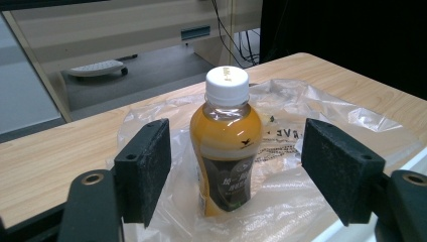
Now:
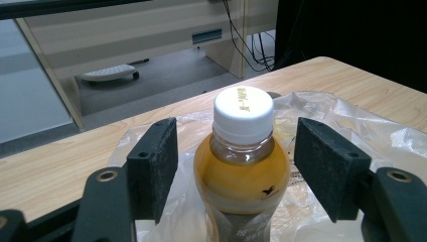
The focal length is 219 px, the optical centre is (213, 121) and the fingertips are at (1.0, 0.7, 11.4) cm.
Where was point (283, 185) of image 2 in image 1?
[257, 140]
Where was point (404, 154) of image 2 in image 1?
[358, 129]
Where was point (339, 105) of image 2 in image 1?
[309, 90]
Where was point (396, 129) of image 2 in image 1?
[353, 109]
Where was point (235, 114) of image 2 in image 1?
[221, 83]
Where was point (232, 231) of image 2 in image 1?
[219, 178]
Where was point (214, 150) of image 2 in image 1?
[205, 114]
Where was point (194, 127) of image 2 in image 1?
[187, 110]
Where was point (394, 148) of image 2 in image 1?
[351, 124]
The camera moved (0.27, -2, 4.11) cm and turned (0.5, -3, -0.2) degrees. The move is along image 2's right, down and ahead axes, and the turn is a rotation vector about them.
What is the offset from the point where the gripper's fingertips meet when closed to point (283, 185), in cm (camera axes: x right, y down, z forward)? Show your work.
Same point in image 1: (257, 140)
Lens distortion: small
With the camera's turn undone = (257, 140) rotated by (-0.5, 3, 0.2) degrees = (269, 142)
Disparity in y = 142 − 185 = -43 px
Pixels from centre = 142 − 121 = 21 px
Depth = (focal length × move down − pixels from centre × move ahead) / disparity = (219 × (-2) − 21 × 4.11) / (-43) = (-438 − 86.31) / (-43) = -524.31 / (-43) = 12.2 cm
Right of the camera = (x − centre x) × depth / focal length = (283 − 213) × 12.2 / 219 = 3.9 cm
Down from the camera = (y − centre y) × depth / focal length = (185 − 121) × 12.2 / 219 = 3.6 cm
Offset = (right, down, depth) − fingertips = (3.9, 3.6, 12.2) − (1.0, 0.7, 11.4) = (2.9, 2.9, 0.8) cm
Is that point where the fingertips would close? no
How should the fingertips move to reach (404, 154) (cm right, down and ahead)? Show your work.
Same point in image 1: (358, 129)
Lens distortion: small
With the camera's turn undone = (358, 129) rotated by (-0.5, 3, 0.2) degrees = (375, 132)
Disparity in x = 375 − 404 = -29 px
Pixels from centre = 375 − 213 = 162 px
Depth = (focal length × move right − pixels from centre × move ahead) / disparity = (219 × 0.27 − 162 × 4.11) / (-29) = (59.13 − 665.82) / (-29) = -606.69 / (-29) = 20.9 cm
Right of the camera ≈ 18.4 cm
Down from the camera ≈ 3.2 cm
Offset = (right, down, depth) − fingertips = (18.4, 3.2, 20.9) − (1.0, 0.7, 11.4) = (17.4, 2.5, 9.5) cm
Is that point where the fingertips would close? no
